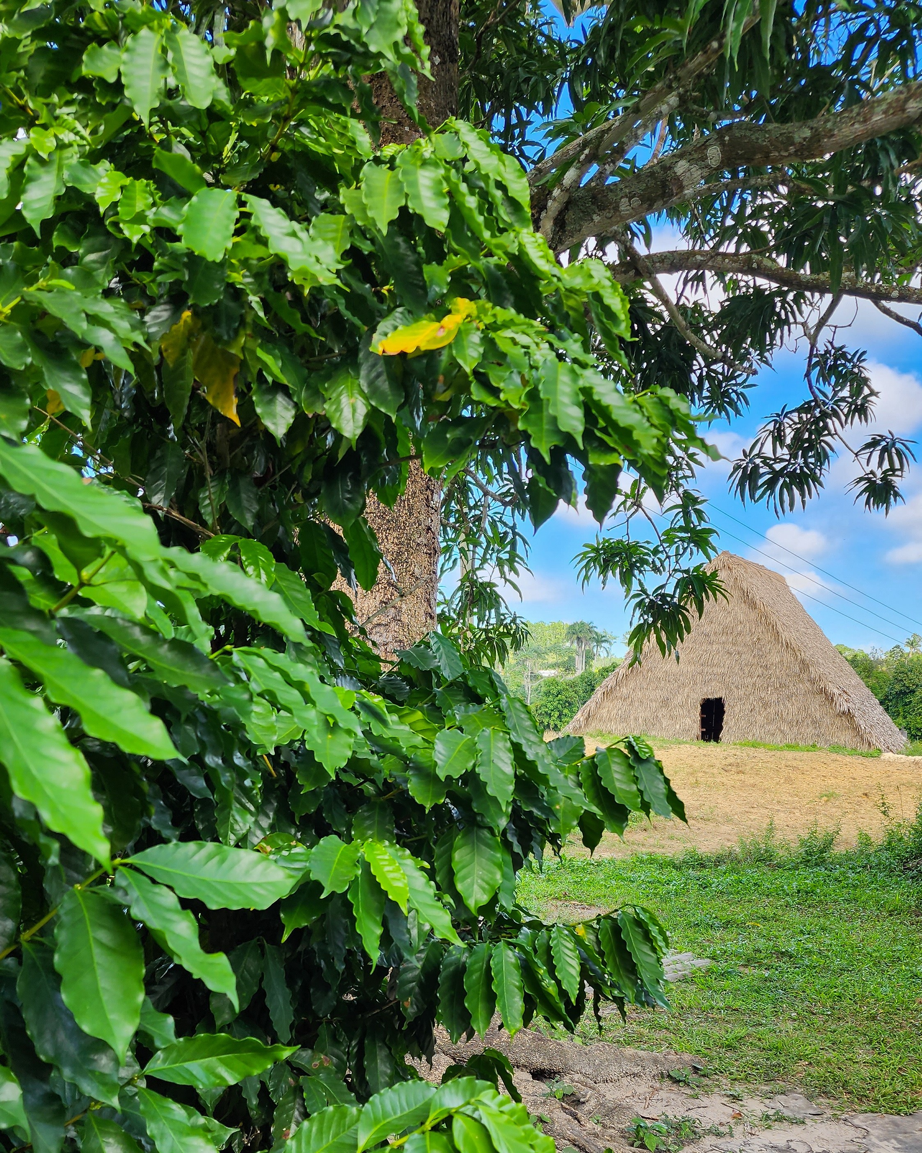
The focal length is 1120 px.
- How far off is the wilting yellow leaf at (426, 332) from whoever took this picture in m? Format: JSON
- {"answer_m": 1.36}
- How far off is pixel (51, 354) from whoever took this picture in m? Format: JSON
- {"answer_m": 1.33}
- How far off is pixel (86, 954) from whoever took this picture in m? Format: JSON
- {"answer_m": 1.26}
- How far off is pixel (267, 124) from whoever took this picture in m? Format: JSON
- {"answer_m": 1.40}
- How far off is pixel (322, 33) from whoever took this picture in m? Format: JSON
- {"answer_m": 1.37}
